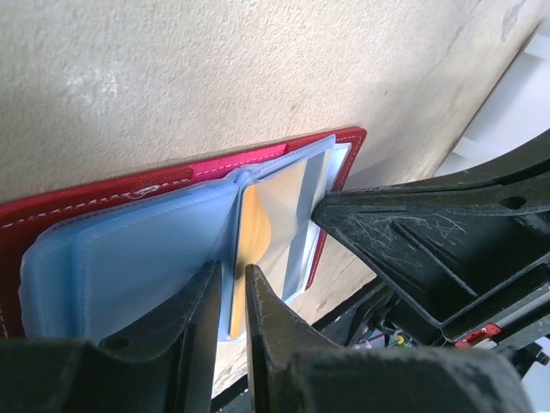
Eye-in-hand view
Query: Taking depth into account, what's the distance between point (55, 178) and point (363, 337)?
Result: 0.426m
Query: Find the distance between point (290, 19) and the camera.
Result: 0.110m
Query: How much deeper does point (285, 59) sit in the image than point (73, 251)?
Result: 0.028m
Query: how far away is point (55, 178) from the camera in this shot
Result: 0.083m
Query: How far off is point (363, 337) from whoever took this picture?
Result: 0.444m
